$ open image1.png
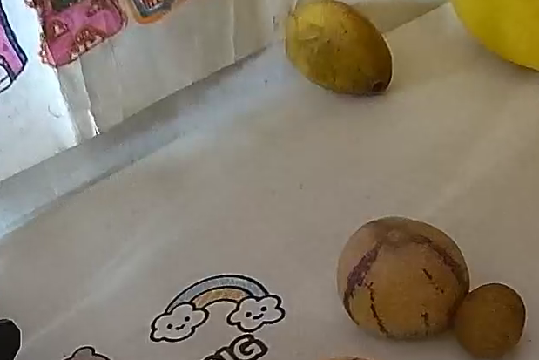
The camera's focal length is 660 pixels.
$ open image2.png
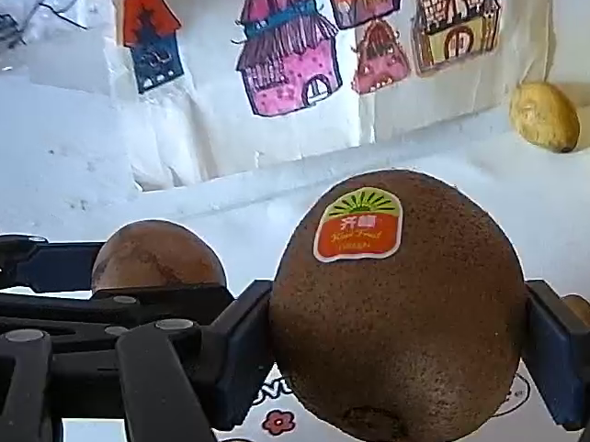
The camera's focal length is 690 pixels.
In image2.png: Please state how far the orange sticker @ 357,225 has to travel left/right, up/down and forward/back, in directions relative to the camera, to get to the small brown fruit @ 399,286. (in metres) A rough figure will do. Right: 0.01 m / down: 0.01 m / back: 0.01 m
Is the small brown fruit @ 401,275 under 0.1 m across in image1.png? Yep
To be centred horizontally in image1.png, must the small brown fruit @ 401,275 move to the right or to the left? Left
